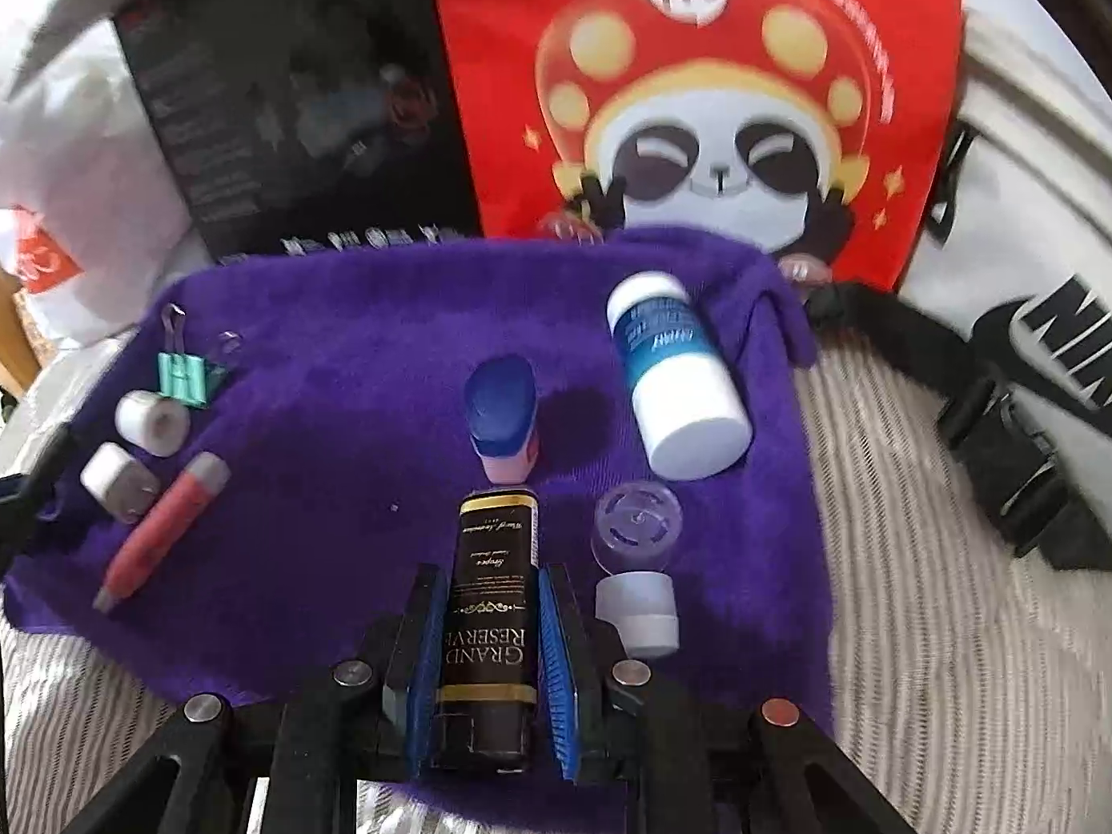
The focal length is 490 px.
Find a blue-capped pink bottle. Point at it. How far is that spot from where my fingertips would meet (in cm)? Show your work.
Where the fingertips would meet: pixel (495, 587), depth: about 12.9 cm
Blue-capped pink bottle: pixel (503, 418), depth: about 14.9 cm
Forward = object depth - fingertip depth = 14.9 - 12.9 = 2.0 cm
Right of the fingertips: about 0.2 cm
Down from the fingertips: about -4.7 cm
Straight-line distance = sqrt(forward^2 + right^2 + down^2) = sqrt(2.0^2 + 0.2^2 + (-4.7)^2) = 5.1 cm
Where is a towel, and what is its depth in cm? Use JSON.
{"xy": [339, 406], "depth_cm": 20.7}
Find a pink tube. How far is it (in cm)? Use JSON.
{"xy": [162, 531], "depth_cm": 16.9}
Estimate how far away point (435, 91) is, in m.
0.188
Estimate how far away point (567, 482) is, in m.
0.169
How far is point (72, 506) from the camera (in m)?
0.177
